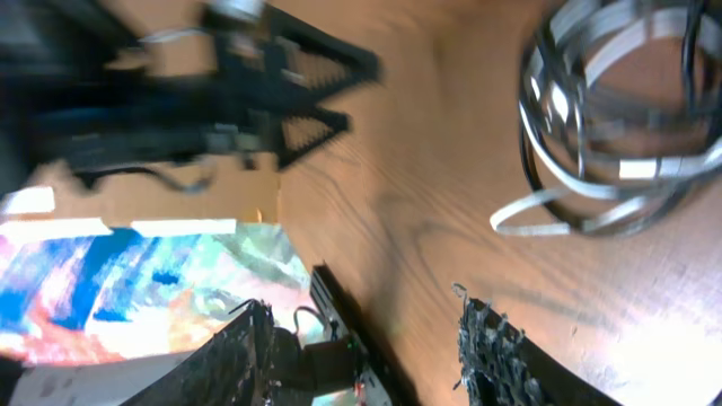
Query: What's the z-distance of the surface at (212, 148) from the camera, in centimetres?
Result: That's 23.5 centimetres.
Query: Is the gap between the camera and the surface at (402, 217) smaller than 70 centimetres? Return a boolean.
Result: true
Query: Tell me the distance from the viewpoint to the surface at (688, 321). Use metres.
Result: Estimated at 0.180 metres.
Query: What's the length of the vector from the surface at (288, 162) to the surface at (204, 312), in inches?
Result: I'd say 34.2 inches.
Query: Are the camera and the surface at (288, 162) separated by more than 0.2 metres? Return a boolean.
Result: true
